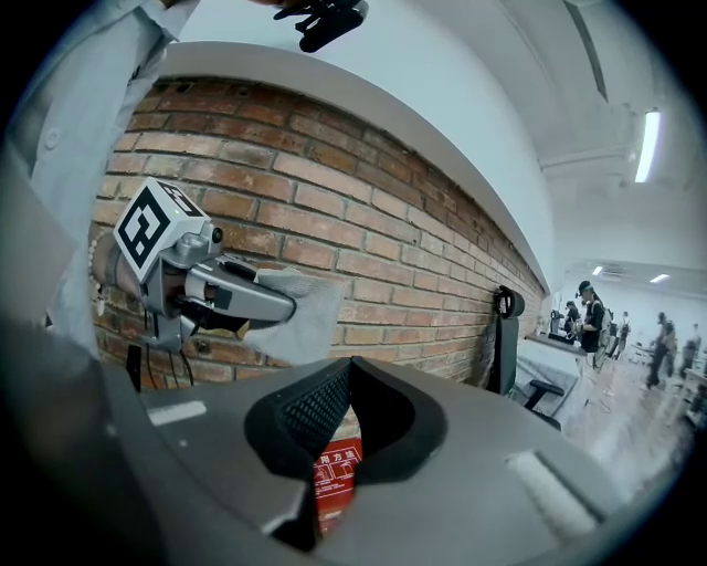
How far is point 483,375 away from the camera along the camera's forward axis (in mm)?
875

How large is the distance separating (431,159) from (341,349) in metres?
0.597

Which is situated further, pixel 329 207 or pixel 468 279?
pixel 468 279

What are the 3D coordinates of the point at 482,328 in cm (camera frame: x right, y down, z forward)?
(68.2, 27.0, 74.5)

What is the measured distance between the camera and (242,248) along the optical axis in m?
0.289

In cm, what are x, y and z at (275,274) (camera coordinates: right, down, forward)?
(-8.0, -0.4, 16.2)

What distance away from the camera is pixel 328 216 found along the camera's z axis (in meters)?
0.359

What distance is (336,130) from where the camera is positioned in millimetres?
339

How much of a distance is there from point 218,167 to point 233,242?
165mm

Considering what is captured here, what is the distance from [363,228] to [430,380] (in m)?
0.371

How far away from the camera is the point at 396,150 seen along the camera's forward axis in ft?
1.364

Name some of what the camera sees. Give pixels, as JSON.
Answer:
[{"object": "box", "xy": [337, 471]}]

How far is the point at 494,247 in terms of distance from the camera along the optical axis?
729mm

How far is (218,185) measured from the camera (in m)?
0.252

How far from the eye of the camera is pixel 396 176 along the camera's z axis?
1.389ft

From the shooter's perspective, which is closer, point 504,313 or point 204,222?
point 204,222

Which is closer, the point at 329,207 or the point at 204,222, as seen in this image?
the point at 204,222

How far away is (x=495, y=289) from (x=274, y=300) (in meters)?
1.071
